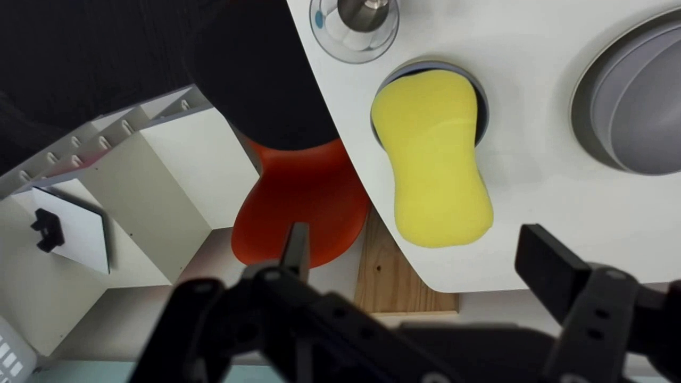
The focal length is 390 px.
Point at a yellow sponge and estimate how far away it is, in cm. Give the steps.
Location: (424, 108)
Edge pixels: (418, 73), (443, 246)
Size in the image = √((443 − 418)² + (246 − 73)²) = 175 px
Real size ≈ 21.7 cm
Distance from the camera = focal length × real size / size in the image = 390 × 21.7 / 175 = 48.4 cm
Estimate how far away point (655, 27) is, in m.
0.424
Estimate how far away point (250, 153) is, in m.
1.177
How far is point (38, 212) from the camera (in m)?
1.107
